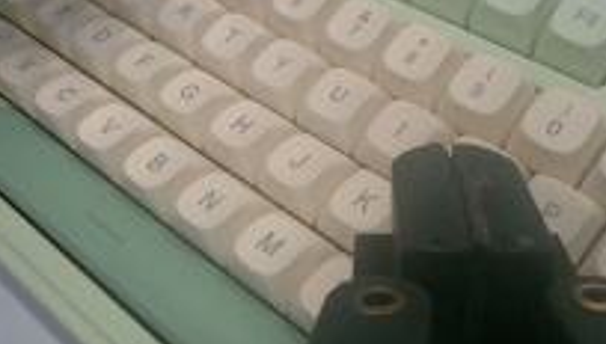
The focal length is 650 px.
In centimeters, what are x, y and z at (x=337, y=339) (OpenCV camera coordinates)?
(0.4, 1.8, 6.7)

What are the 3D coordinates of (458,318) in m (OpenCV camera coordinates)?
(0.020, 0.019, 0.080)

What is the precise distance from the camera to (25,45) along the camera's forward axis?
0.632ft

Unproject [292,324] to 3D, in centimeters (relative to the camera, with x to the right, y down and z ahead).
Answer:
(-0.2, 3.0, 12.9)

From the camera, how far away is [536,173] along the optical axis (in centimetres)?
13.3

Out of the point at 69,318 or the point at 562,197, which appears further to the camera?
the point at 69,318

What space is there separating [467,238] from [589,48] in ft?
0.261

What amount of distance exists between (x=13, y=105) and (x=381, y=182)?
0.355 feet

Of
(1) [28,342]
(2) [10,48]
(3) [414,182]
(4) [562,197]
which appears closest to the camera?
(3) [414,182]

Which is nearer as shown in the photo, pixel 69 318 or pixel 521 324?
pixel 521 324

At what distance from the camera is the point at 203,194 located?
14.7cm

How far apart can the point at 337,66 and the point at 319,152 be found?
1.17 inches

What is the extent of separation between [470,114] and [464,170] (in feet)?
0.142

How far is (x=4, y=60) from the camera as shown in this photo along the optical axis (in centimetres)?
18.9

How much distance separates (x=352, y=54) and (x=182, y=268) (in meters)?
0.064

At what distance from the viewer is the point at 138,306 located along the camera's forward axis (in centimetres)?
13.9

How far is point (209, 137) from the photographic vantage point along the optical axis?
0.158 m

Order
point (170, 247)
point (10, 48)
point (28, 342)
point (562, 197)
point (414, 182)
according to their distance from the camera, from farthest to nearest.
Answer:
point (10, 48) > point (28, 342) > point (170, 247) > point (562, 197) > point (414, 182)

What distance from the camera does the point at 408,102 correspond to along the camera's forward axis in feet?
0.498

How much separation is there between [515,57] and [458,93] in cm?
2.1

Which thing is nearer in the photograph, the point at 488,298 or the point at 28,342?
the point at 488,298

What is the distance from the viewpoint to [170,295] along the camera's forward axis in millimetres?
137

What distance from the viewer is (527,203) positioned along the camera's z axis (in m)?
0.089
